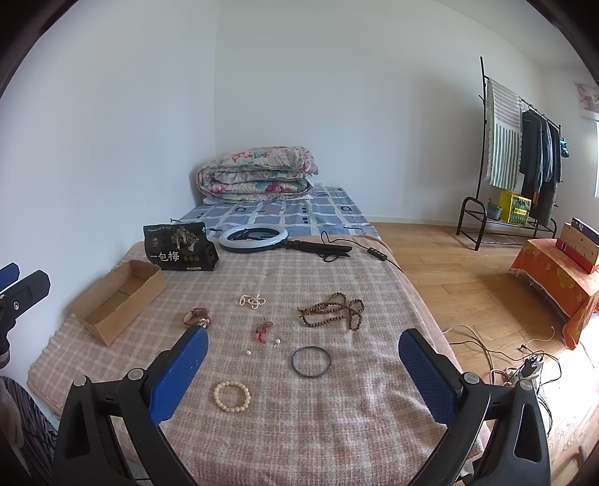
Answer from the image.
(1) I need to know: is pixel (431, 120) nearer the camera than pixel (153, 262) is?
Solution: no
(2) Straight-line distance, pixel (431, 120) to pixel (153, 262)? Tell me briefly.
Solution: Between pixel (431, 120) and pixel (153, 262), the distance is 216.8 centimetres.
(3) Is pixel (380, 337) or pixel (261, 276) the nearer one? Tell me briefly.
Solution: Weighing pixel (380, 337) against pixel (261, 276) for camera distance, the nearer is pixel (380, 337).
